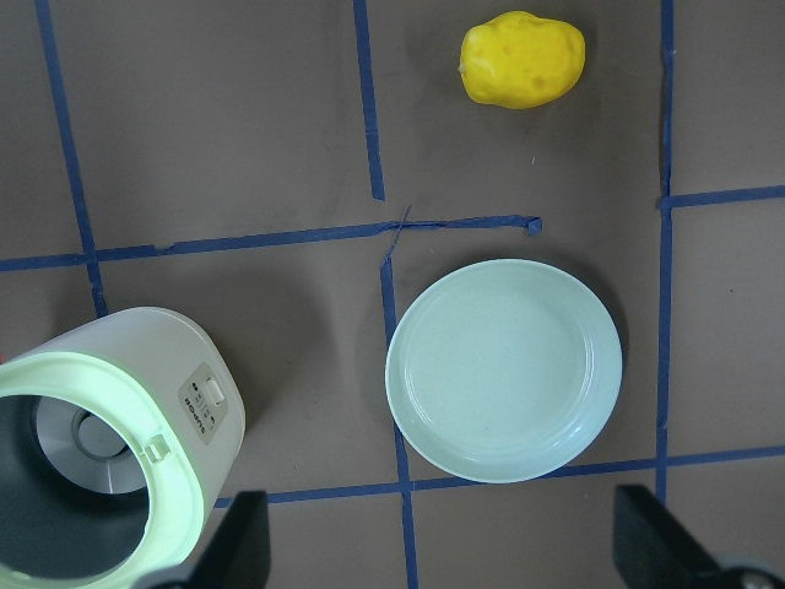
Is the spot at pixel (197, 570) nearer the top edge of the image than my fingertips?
No.
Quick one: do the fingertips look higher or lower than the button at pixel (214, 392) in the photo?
The fingertips are lower in the photo.
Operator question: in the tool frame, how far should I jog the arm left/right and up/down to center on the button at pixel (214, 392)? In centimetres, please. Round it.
Go 15 centimetres to the left and 4 centimetres down.
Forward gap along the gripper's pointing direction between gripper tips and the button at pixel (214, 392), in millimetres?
About 266 millimetres, forward only.
